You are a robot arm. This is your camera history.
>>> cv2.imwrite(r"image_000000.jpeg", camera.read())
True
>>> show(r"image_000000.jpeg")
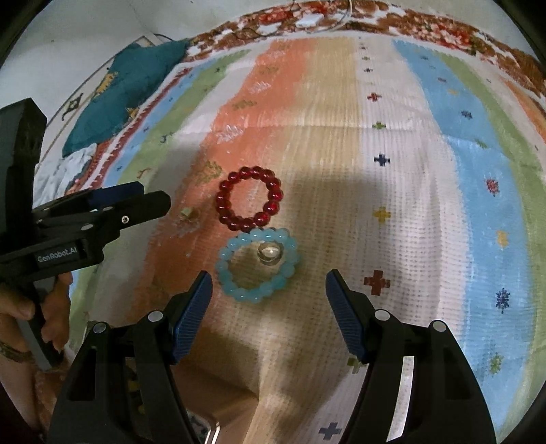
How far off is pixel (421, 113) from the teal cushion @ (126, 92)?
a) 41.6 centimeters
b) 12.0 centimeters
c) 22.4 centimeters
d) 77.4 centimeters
d)
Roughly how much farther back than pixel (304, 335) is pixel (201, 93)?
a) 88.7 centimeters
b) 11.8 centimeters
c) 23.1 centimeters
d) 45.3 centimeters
c)
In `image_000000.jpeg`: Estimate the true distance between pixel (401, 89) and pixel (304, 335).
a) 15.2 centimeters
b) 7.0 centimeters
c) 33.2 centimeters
c)
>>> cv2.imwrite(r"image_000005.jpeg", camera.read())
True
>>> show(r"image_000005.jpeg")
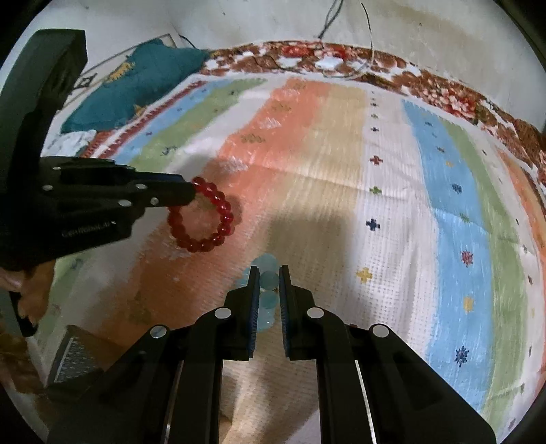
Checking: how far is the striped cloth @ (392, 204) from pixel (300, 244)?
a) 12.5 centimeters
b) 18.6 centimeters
a)
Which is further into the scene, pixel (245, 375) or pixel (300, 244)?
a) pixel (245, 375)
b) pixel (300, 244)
b)
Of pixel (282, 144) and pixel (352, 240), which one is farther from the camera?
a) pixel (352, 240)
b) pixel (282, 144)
b)
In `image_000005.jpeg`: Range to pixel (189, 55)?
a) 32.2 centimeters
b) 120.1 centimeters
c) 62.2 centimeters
c)
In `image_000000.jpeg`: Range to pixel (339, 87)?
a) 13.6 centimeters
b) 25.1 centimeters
b)
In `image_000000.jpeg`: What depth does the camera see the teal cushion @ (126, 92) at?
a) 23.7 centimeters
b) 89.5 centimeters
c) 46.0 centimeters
c)
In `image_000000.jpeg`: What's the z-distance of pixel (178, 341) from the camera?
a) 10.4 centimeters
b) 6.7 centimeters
b)
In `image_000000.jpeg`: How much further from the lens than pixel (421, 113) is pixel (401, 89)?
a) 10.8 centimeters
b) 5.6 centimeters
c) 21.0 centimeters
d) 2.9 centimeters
d)
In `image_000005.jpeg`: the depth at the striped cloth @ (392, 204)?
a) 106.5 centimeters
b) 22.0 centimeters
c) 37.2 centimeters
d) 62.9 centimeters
b)
